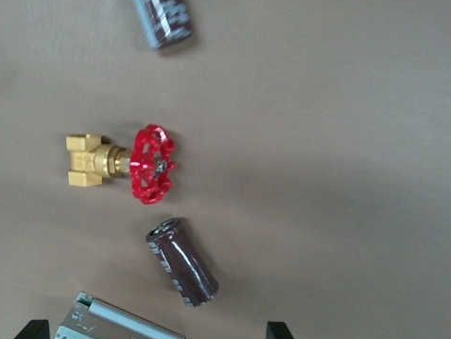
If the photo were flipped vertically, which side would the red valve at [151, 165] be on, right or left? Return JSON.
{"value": "left"}

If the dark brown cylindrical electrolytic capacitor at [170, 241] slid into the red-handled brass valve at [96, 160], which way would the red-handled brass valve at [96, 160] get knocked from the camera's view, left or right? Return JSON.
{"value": "left"}

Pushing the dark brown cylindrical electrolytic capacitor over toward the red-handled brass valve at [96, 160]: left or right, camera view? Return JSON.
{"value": "left"}

